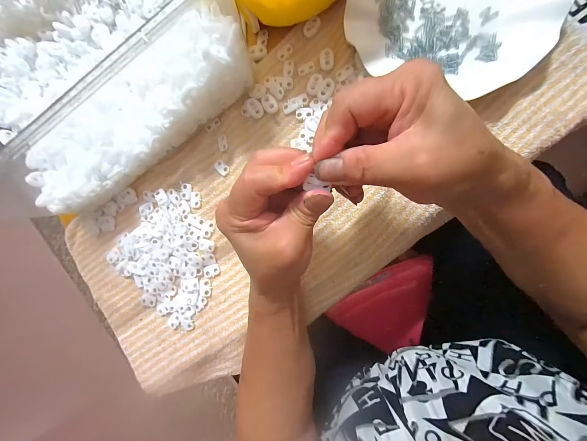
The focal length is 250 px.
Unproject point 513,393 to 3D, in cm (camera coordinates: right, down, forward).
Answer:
(16.6, 13.1, 19.2)

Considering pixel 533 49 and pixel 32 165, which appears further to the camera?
pixel 32 165

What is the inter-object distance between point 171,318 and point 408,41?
0.390 m

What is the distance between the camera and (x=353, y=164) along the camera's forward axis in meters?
0.145

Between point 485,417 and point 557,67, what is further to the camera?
point 557,67

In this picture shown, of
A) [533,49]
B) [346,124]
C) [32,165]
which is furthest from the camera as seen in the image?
[32,165]

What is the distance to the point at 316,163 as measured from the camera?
15.7cm

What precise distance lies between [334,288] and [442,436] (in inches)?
5.53

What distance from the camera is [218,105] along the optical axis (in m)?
0.271

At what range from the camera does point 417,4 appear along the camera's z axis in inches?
10.13

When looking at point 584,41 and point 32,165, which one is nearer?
point 584,41

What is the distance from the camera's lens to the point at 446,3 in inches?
9.92

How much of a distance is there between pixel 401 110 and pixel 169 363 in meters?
0.340

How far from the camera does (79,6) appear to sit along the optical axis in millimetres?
297

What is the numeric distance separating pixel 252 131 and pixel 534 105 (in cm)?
27.8

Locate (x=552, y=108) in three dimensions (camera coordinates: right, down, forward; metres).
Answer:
(0.240, -0.104, 0.236)

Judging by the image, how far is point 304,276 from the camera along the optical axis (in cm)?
26.7

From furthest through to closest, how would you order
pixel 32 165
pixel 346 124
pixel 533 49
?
pixel 32 165, pixel 533 49, pixel 346 124

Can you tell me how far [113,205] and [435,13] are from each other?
0.410 metres

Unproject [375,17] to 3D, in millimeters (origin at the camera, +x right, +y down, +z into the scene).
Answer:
(83, -204, 256)

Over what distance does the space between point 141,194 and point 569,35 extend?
466 mm

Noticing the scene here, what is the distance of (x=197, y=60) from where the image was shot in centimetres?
22.3

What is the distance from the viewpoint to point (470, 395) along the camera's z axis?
191 millimetres
